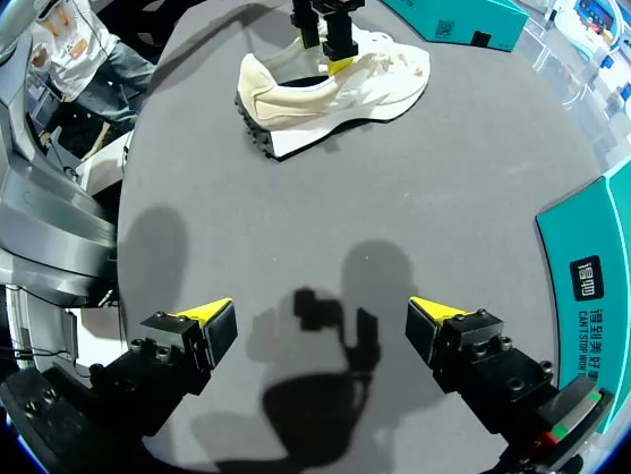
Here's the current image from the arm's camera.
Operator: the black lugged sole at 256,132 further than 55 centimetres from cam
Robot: No.
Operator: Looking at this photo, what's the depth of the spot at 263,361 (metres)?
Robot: 0.233
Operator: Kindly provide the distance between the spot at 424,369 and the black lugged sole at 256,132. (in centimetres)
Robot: 33.8
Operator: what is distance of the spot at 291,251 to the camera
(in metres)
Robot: 0.259
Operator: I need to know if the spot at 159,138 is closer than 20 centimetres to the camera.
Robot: No.
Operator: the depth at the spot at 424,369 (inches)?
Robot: 8.5
